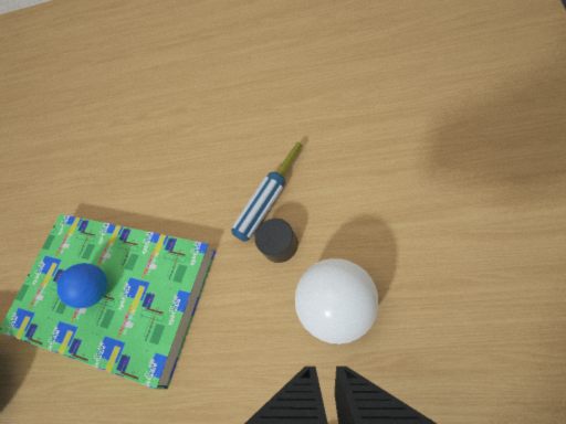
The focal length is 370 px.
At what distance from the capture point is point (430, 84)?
16.02 inches

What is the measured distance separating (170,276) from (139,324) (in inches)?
2.00

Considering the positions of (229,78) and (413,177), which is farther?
(229,78)

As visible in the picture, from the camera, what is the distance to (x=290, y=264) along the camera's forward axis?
36.0cm

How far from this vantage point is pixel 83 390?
0.357 meters

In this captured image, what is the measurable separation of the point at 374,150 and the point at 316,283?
0.175 metres

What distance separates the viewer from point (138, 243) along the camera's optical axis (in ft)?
1.269

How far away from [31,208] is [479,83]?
0.547 meters

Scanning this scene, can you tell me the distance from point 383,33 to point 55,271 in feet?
1.517

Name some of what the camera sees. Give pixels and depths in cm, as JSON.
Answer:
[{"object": "cylinder", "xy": [276, 240], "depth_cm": 34.5}, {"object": "ball", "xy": [336, 300], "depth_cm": 27.0}, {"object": "screwdriver", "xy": [263, 199], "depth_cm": 37.2}, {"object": "book", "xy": [129, 305], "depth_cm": 35.9}]

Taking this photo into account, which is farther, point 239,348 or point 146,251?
point 146,251

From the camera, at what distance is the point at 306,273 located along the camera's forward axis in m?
0.297

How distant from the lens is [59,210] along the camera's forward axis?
460mm

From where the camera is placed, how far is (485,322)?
0.983 feet

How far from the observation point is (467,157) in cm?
36.2

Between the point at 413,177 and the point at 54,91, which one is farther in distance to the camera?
the point at 54,91

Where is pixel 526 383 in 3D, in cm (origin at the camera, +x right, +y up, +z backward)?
(18.1, -12.8, -27.7)

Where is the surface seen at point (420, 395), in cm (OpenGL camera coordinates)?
(10.7, -14.3, -29.0)
